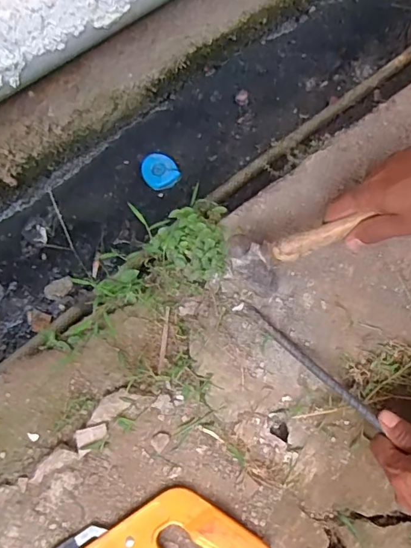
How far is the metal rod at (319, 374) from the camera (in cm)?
50.0
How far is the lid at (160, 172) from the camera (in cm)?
72.2
